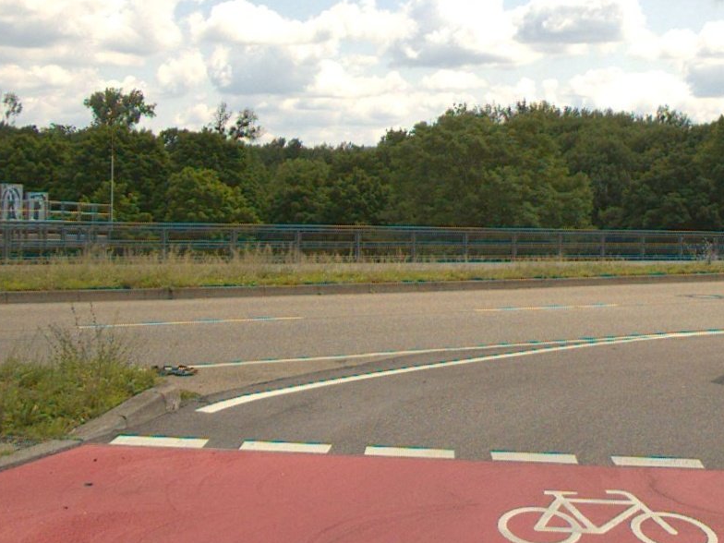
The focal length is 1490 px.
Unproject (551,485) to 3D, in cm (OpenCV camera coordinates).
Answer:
(100, 107, 786)

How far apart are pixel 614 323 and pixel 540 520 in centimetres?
1086

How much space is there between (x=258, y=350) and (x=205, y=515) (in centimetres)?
682

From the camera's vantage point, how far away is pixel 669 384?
1195cm

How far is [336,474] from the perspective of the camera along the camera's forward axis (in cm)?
802

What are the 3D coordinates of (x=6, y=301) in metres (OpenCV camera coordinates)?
(-4.40, 0.34, 19.15)

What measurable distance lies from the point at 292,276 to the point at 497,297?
123 inches

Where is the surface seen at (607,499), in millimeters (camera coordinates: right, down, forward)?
(1247, 1102, 7570)

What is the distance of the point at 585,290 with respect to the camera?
2468 cm

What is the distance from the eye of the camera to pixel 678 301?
22490 millimetres

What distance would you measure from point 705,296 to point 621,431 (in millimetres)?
14685

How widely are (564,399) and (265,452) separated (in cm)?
309

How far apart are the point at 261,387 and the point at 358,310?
8288 millimetres

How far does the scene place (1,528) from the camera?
6.68m

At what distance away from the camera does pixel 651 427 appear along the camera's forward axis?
9720 millimetres

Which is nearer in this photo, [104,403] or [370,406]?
[104,403]

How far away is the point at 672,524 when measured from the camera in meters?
7.09

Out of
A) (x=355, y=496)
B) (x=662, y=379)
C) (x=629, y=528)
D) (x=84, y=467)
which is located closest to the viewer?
(x=629, y=528)

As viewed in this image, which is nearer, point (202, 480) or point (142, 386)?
point (202, 480)

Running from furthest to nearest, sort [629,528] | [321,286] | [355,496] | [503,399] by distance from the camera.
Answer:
[321,286] > [503,399] > [355,496] > [629,528]

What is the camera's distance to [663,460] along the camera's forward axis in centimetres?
860

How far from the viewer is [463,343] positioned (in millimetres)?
14873

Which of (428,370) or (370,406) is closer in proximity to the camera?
(370,406)
